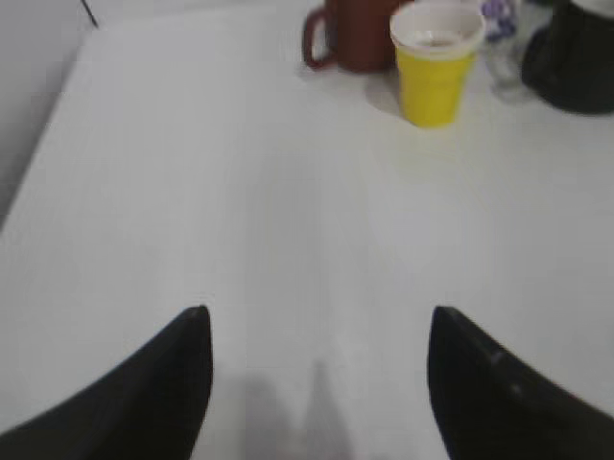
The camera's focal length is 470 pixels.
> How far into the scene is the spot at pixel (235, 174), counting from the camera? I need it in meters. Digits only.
0.407
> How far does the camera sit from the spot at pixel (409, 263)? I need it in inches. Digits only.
13.0
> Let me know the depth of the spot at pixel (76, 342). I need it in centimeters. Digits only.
32.3
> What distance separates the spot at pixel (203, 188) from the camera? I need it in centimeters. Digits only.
40.2
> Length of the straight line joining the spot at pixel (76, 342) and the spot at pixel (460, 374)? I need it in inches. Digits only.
11.7
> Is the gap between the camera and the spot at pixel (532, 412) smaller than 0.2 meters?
yep
